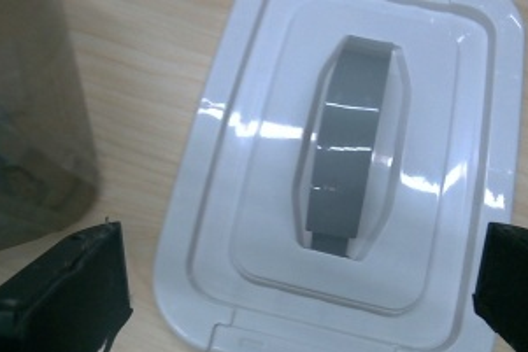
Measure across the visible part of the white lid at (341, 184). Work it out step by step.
True size ≈ 17.5 cm
Endpoints: (183, 163), (510, 208)
Size in the image = √((510 - 183)² + (208 - 163)²) = 330 px
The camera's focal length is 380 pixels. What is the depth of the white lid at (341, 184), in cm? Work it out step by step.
Depth = focal length · true size / size in the image = 380 · 17.5 / 330 = 20.2 cm
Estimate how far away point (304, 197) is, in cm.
20.2
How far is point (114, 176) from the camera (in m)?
0.209
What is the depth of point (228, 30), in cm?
22.4
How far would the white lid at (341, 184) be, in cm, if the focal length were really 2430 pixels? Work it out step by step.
Depth = focal length · true size / size in the image = 2430 · 17.5 / 330 = 128.9 cm
